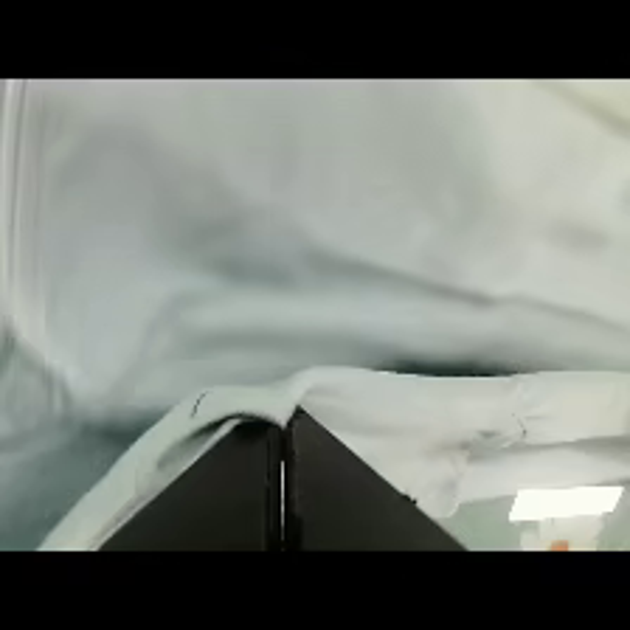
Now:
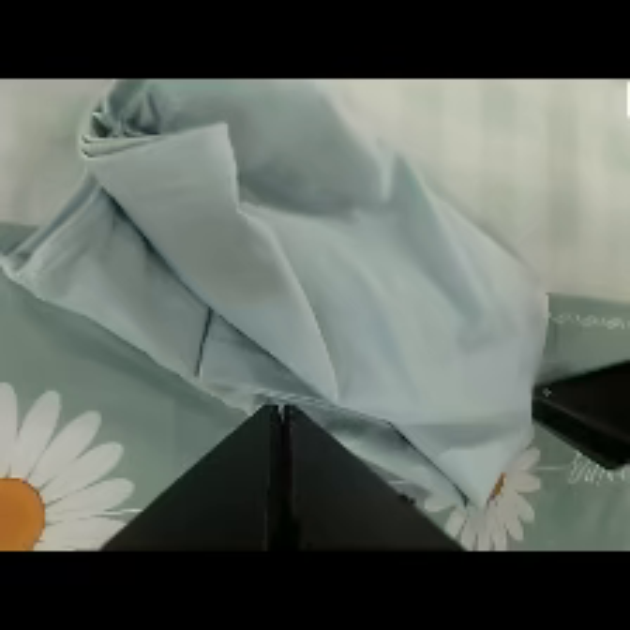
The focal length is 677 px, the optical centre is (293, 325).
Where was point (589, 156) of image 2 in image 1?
out of view
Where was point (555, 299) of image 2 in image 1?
out of view
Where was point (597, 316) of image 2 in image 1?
out of view
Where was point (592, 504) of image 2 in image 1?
out of view
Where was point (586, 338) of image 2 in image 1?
out of view
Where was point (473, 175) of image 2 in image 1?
out of view
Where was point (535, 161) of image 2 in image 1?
out of view
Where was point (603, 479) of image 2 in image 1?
out of view
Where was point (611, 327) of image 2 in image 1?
out of view
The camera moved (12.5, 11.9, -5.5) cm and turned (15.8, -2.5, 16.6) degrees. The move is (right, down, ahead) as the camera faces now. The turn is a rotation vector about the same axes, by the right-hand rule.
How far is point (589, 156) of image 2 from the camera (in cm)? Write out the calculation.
In image 1: out of view, so can't triangulate
Depth ≈ 56.1 cm
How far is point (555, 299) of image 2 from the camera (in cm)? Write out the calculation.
In image 1: out of view, so can't triangulate
Depth ≈ 52.1 cm
